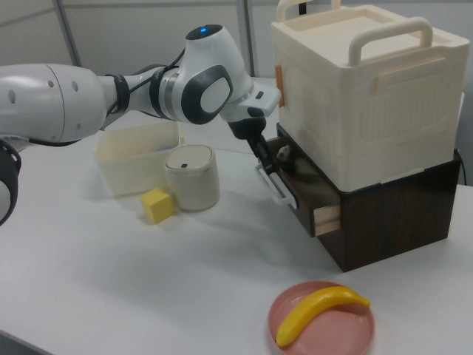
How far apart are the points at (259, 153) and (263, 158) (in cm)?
5.4
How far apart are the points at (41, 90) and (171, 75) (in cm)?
26.0
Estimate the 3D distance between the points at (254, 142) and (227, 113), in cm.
9.1
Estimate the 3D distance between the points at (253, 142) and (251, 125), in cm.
4.2
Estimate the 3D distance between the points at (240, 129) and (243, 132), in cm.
0.9
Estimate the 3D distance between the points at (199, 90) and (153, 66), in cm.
14.2
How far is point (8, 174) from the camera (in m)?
0.520
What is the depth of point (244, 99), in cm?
84.1
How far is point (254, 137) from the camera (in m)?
0.905
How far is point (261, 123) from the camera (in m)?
0.901
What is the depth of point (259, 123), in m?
0.895
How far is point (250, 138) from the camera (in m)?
0.906
